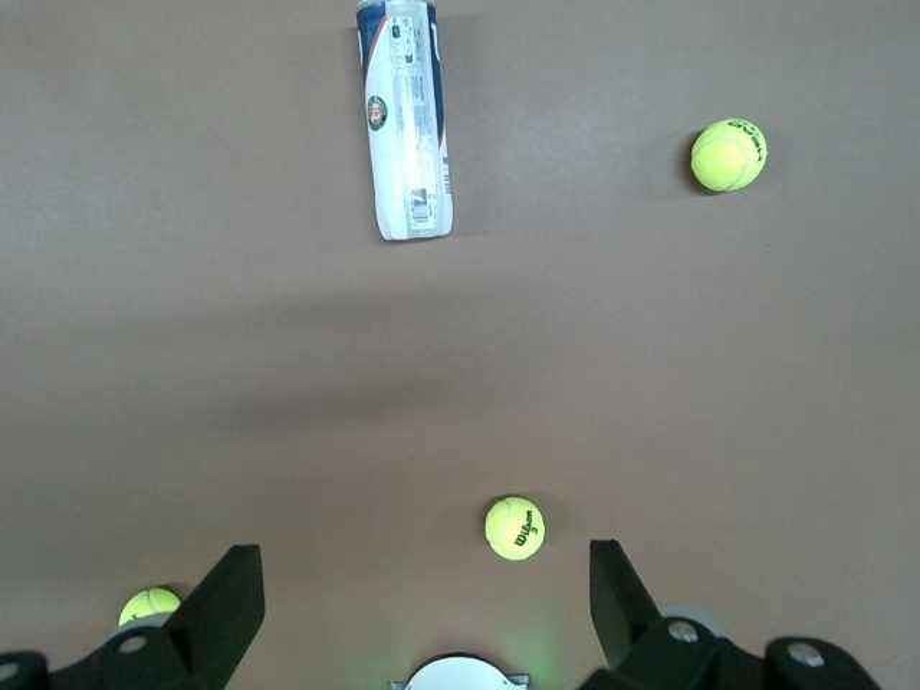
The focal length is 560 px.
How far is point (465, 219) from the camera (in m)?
0.60
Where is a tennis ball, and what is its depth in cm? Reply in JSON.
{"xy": [729, 150], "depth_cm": 52.5}
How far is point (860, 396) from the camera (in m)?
0.63
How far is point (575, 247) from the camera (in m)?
0.60
